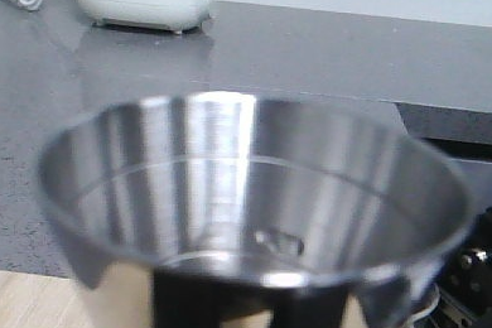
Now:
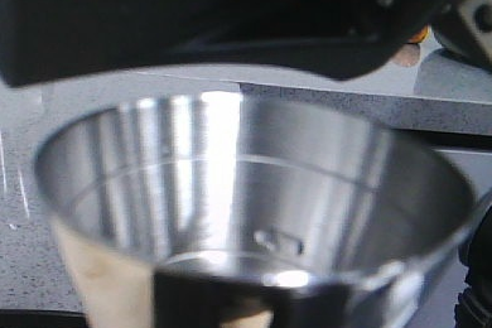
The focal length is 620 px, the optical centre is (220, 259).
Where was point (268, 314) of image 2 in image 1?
moved
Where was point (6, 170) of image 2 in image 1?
hidden
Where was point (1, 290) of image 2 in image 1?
hidden
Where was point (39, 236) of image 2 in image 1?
hidden
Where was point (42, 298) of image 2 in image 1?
hidden
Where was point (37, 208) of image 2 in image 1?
hidden
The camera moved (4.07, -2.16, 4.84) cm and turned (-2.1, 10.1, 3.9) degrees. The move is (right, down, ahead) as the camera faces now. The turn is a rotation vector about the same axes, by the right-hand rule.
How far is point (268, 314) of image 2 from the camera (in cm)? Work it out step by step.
Match in image 1: it moved, so can't triangulate
Estimated depth ≈ 6.0 cm
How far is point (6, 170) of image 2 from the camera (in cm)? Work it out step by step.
Match in image 1: hidden, so can't triangulate
Estimated depth ≈ 45.6 cm
